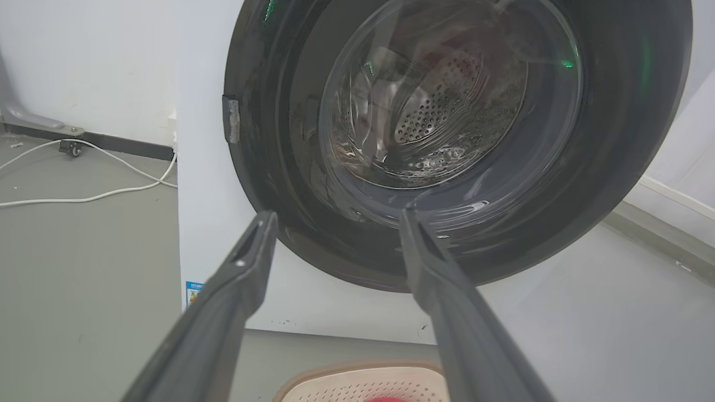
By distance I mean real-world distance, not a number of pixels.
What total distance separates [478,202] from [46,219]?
0.941 meters

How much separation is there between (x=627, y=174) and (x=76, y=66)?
4.085 feet

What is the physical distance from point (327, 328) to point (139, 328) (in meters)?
0.346

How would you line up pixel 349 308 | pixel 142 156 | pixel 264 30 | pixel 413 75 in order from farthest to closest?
pixel 142 156
pixel 349 308
pixel 413 75
pixel 264 30

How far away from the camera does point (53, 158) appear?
86.8cm

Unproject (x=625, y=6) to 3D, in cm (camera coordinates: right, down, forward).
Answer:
(25.6, -18.6, 29.3)

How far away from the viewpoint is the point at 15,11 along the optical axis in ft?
2.319

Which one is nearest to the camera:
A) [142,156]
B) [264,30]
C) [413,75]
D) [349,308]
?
[264,30]

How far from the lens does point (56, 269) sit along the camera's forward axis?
596 millimetres

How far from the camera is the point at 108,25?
0.763m

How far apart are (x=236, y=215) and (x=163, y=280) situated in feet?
1.220

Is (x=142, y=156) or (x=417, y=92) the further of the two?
(x=142, y=156)

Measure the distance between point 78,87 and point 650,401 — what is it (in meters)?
1.713

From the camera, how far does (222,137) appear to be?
34.9 centimetres

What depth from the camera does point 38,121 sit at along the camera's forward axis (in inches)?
34.12

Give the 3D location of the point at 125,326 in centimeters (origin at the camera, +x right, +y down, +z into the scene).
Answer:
(-42.5, 23.1, 54.6)

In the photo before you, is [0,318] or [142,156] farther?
[142,156]

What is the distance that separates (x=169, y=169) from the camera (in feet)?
3.142

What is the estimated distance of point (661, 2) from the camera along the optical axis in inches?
11.17

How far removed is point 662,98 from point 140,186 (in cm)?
109.4

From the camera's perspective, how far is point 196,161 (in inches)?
14.49

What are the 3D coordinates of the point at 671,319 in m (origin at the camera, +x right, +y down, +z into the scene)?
(1.018, 0.384, 1.001)

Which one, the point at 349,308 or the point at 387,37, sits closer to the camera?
the point at 387,37
